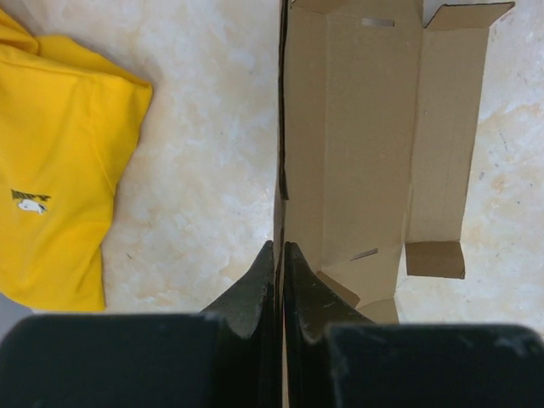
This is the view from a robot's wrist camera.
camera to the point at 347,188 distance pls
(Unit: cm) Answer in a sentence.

From the lens, the point at 347,188 is about 26.7 centimetres away.

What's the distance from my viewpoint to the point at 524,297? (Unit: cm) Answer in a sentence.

From the viewpoint of this photo, the point at 524,297 is 31.0 centimetres away.

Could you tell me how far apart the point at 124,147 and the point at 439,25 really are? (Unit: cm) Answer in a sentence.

The actual distance between the point at 124,147 and the point at 439,25 is close to 29.0 centimetres.

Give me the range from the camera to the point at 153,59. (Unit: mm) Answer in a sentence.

The estimated depth of the point at 153,59 from the camera is 351 millimetres.

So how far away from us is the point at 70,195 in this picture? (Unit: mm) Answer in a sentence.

The camera sees the point at 70,195 at a depth of 367 millimetres.

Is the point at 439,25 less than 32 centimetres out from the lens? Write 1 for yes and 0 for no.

1

